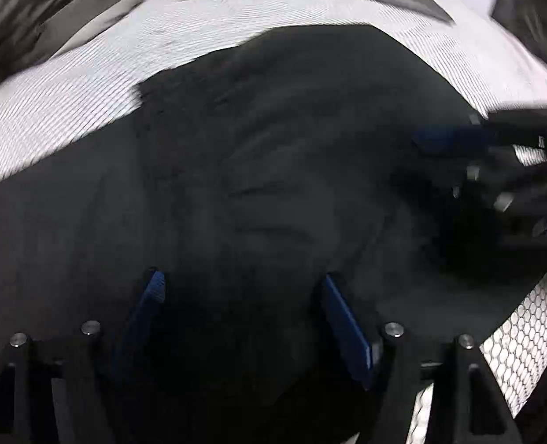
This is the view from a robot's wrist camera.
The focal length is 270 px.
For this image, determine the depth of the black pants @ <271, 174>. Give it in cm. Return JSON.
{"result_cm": 16.4}

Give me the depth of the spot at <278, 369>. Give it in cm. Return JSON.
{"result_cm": 11.6}

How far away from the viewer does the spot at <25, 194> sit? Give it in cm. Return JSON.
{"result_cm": 15.7}

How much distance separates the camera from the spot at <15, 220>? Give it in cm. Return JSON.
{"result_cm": 14.5}

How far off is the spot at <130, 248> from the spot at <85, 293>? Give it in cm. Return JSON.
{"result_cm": 4.2}

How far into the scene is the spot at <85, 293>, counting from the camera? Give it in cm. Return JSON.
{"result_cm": 13.0}

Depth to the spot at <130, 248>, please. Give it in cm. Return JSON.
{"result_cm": 14.5}

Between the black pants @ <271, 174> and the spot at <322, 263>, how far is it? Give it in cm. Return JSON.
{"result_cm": 6.2}

